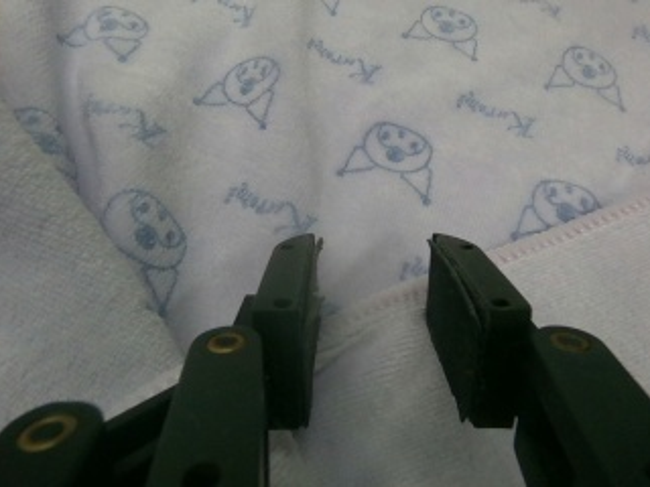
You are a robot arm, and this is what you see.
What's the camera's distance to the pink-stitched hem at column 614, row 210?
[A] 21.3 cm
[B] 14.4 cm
B
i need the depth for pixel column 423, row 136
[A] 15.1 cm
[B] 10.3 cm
A
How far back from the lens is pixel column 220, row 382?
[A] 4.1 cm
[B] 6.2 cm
B
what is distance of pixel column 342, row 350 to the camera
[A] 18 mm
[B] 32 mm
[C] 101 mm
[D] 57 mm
C
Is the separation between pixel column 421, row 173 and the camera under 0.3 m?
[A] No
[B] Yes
B
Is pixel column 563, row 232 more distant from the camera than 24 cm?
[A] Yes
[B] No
B
